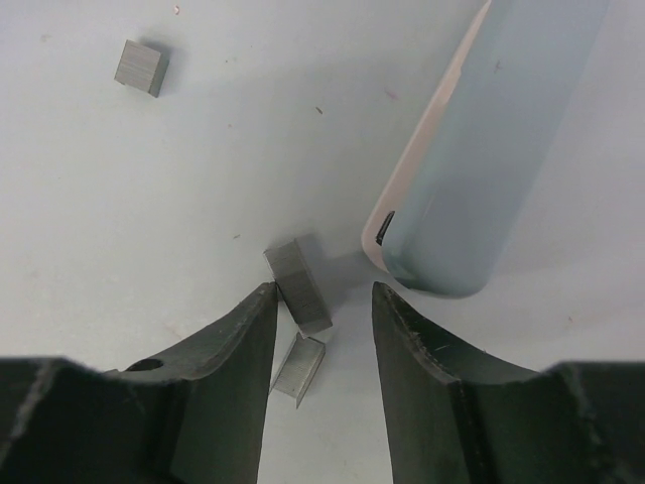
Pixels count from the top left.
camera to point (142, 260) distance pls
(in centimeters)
15.2
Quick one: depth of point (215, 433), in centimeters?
6.6
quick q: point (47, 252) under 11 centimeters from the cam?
No.
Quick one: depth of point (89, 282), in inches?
6.0
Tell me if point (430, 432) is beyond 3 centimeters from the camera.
Yes.
